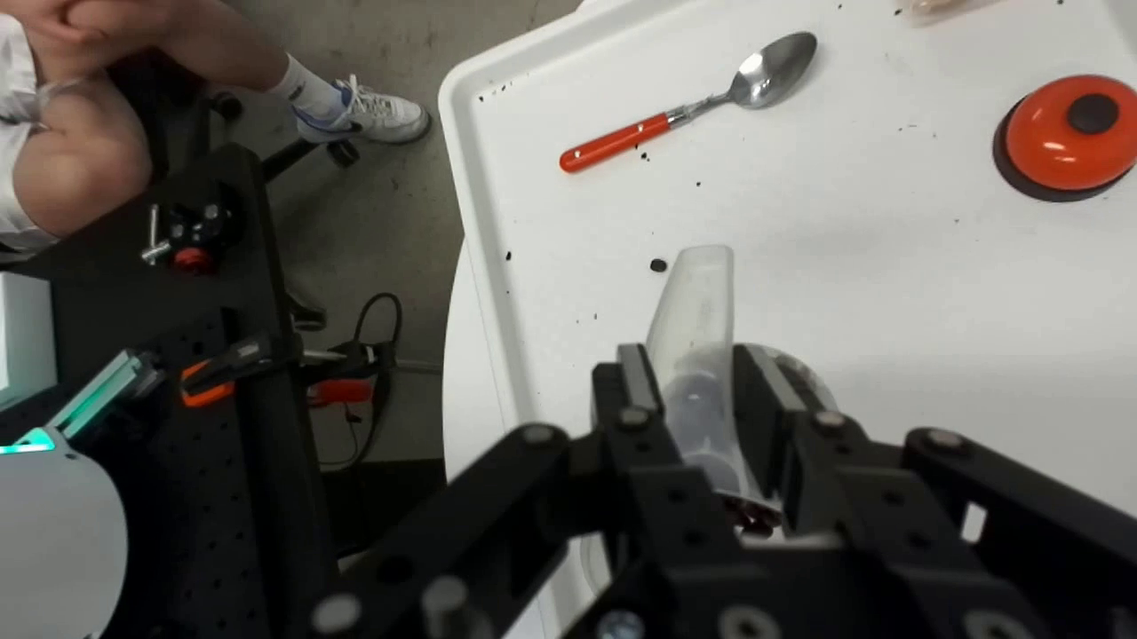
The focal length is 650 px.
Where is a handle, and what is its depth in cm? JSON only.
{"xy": [593, 152], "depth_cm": 48.3}
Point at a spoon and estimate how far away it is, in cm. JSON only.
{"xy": [771, 69], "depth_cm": 44.2}
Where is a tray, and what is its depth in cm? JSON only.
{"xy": [942, 287], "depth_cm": 40.3}
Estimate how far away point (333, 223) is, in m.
1.459
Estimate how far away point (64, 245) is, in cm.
54.7
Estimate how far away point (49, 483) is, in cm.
42.7
